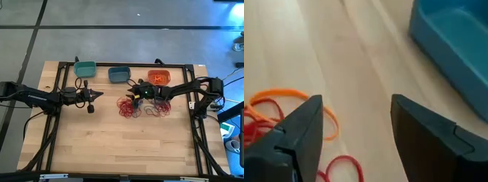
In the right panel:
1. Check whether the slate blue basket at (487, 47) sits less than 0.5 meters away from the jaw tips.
Yes.
